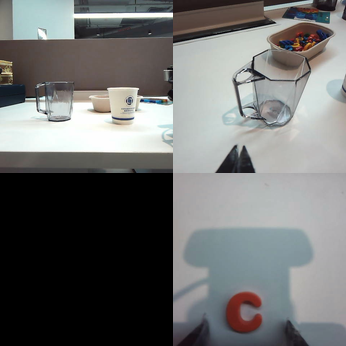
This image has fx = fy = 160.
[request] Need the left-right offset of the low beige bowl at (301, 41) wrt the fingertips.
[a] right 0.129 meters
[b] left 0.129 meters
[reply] a
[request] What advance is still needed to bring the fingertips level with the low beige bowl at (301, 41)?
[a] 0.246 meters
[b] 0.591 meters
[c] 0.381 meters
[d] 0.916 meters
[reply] c
